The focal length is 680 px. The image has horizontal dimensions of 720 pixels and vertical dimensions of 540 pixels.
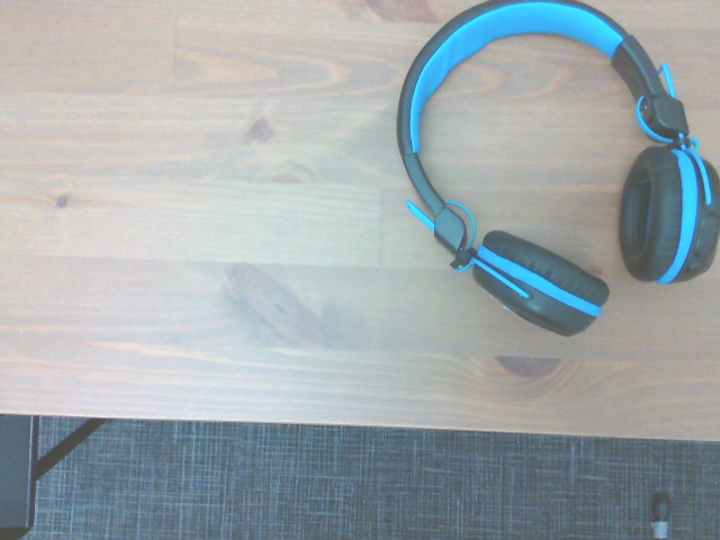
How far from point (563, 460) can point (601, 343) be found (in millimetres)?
780

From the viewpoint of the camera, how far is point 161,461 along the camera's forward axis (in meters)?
1.092

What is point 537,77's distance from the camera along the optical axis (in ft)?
1.246

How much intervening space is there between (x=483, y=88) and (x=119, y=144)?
205mm

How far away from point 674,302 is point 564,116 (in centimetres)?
11.7

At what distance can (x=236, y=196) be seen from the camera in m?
0.381

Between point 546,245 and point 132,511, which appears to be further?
point 132,511

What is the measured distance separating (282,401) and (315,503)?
0.772 m

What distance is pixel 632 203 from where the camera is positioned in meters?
0.351

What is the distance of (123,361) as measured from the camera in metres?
0.377

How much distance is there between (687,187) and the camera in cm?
31.5

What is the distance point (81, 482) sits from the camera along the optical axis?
3.587 ft

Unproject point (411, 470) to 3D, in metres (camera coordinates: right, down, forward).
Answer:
(0.078, 0.328, 1.084)

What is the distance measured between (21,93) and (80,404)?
0.580 ft

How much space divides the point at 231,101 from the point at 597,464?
0.917 meters

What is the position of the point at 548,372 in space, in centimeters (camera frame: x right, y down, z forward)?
(10.1, 5.9, 37.0)

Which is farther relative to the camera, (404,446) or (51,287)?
(404,446)

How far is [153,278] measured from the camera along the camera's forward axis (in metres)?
0.380

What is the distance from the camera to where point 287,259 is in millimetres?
378

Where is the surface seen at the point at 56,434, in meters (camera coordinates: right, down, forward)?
(-0.485, 0.272, 1.095)

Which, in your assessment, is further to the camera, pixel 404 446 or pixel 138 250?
pixel 404 446
